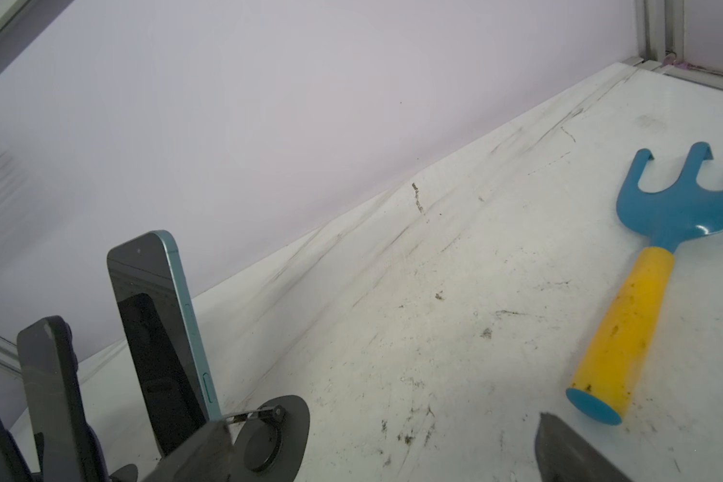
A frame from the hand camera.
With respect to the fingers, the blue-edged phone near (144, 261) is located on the left.
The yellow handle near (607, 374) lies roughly 0.13 m from the fingertips.
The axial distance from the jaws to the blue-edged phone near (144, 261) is 0.12 m.
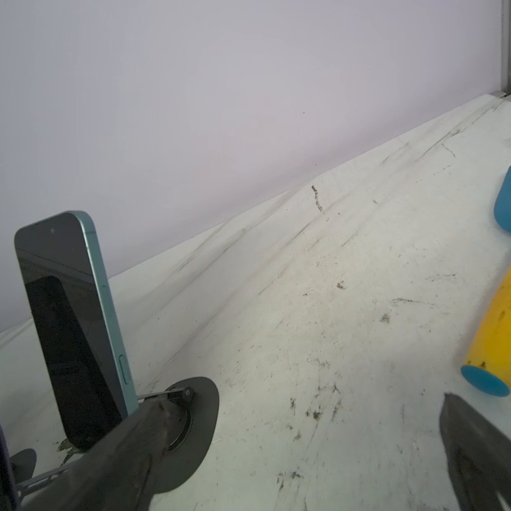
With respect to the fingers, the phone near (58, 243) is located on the left.
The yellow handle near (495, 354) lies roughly 0.13 m from the fingertips.
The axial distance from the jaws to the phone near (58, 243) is 0.10 m.
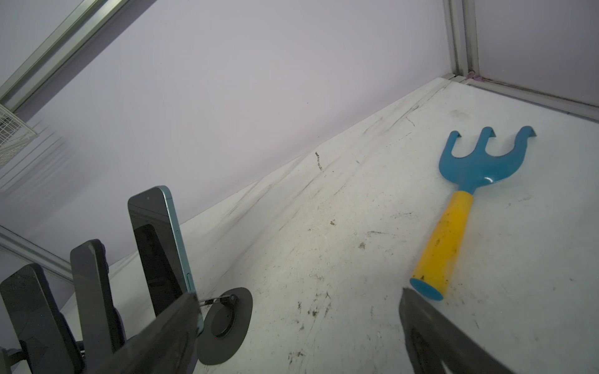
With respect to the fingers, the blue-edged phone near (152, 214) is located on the left.
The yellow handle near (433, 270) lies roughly 0.14 m from the fingertips.
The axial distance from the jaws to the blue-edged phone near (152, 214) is 0.12 m.
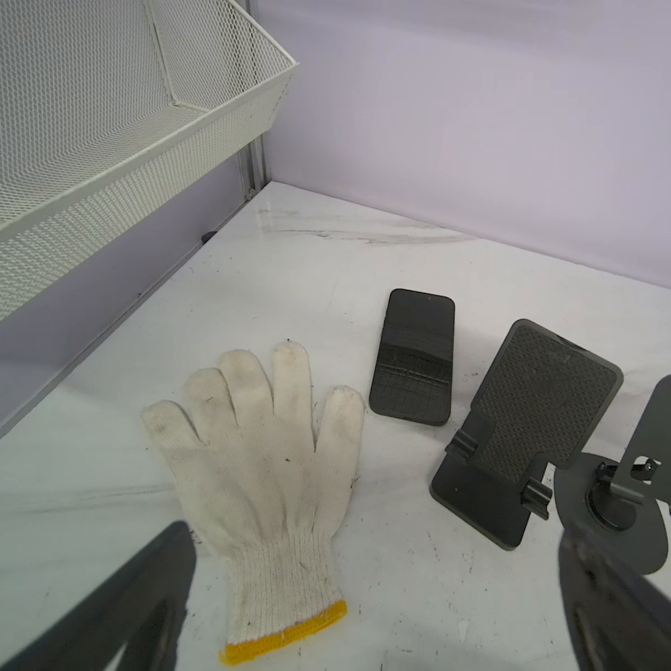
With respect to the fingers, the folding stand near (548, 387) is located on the right.
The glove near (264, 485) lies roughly 0.20 m from the fingertips.
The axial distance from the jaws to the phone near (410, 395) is 0.21 m.
